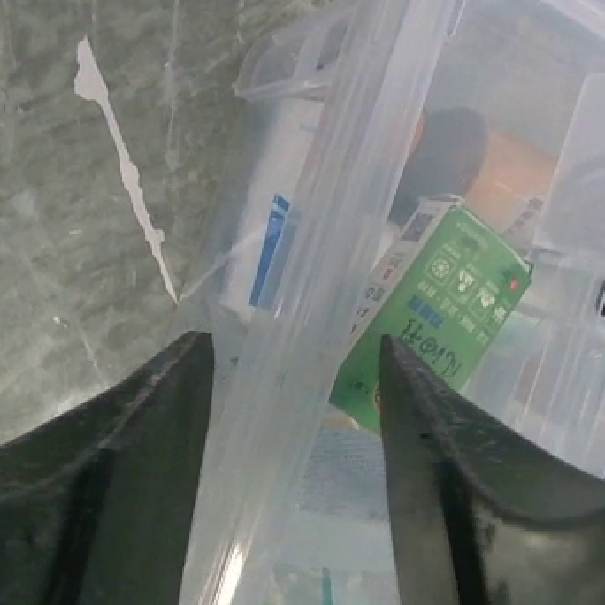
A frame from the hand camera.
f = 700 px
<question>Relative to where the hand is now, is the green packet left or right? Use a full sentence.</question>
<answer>Relative to the gripper, the green packet is on the right.</answer>
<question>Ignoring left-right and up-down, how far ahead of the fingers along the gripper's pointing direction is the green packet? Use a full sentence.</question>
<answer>The forward distance from the fingertips along the tool axis to the green packet is 2 cm.</answer>
